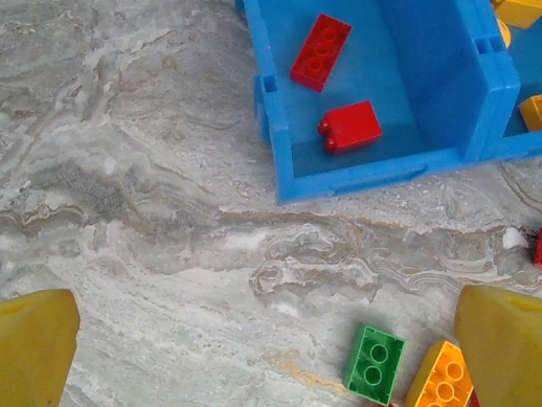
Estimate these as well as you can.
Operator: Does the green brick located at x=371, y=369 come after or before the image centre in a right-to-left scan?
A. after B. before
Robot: B
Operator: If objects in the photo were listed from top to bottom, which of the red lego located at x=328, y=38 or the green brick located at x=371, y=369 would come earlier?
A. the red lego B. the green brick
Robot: A
